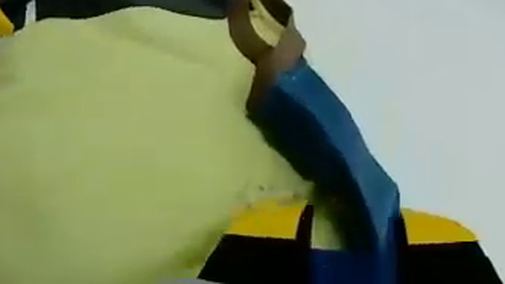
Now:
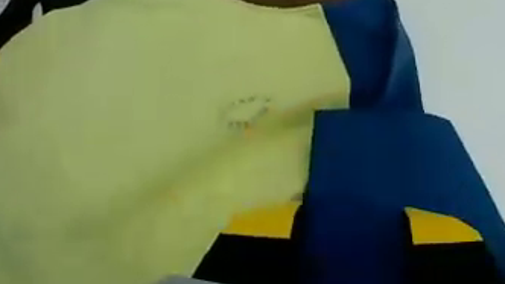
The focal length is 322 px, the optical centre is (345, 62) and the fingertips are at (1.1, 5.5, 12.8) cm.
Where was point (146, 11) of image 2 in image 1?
[150, 48]
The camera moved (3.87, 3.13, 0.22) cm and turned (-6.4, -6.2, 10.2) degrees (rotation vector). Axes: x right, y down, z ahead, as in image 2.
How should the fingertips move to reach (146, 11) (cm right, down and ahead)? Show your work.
Same point in image 1: (150, 48)
Lens distortion: too large to triangulate
Estimated depth ≈ 21.9 cm
Right of the camera ≈ -15.9 cm
Down from the camera ≈ -4.1 cm
Offset = (right, down, depth) - fingertips = (-15.9, -4.1, 21.9) - (1.1, 5.5, 12.8) = (-17.0, -9.6, 9.1) cm
Between the fingers? no
